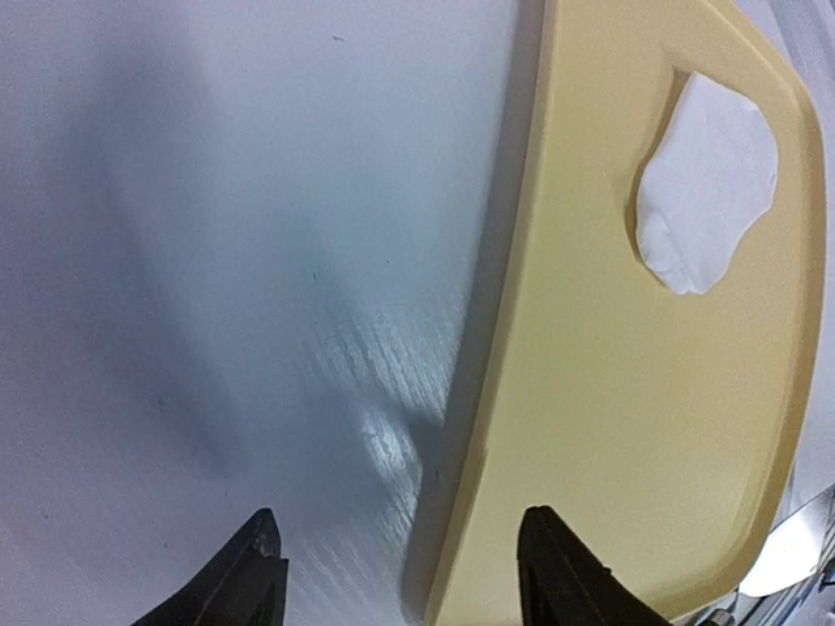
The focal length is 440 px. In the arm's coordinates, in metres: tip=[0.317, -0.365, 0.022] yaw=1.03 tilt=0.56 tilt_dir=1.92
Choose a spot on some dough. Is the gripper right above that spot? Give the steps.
Dough: at (705, 183)
Going straight down, the gripper lands at: (380, 494)
Offset right in the image ≈ 0.131 m
Offset up in the image ≈ 0.098 m
Image right, in the arm's axes = (cos(yaw), sin(yaw)) = (cos(1.03), sin(1.03)) = (0.515, 0.857)
Image up, in the arm's axes = (-sin(yaw), cos(yaw)) = (-0.857, 0.515)
Move = offset right · image right + offset up · image up = 0.131 · (0.515, 0.857) + 0.098 · (-0.857, 0.515) = (-0.017, 0.163) m
Goal = tip + move = (0.317, -0.365) + (-0.017, 0.163) = (0.300, -0.202) m
Length of the move = √((-0.017)² + 0.163²) = 0.164 m
Lined up (within 0.02 m)? 0.164 ≥ 0.02, so no
